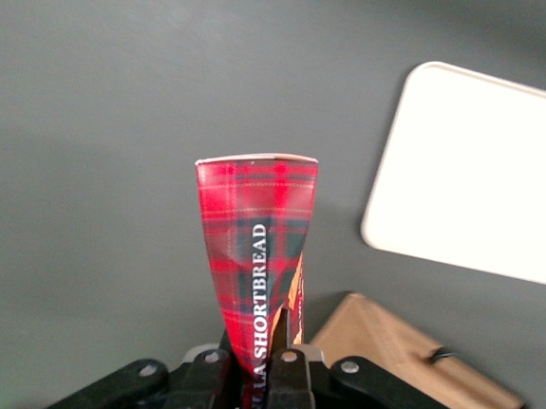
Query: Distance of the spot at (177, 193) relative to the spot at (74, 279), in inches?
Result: 7.9
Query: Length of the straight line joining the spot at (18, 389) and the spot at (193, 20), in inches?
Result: 24.0
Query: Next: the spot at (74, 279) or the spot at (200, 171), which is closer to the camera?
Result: spot at (200, 171)
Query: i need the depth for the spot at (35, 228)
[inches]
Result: 20.4
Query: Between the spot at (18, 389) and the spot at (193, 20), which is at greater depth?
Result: spot at (18, 389)
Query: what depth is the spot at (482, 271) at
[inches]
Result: 22.2
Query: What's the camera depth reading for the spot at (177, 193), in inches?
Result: 20.2
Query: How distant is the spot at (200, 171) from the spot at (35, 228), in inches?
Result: 20.1
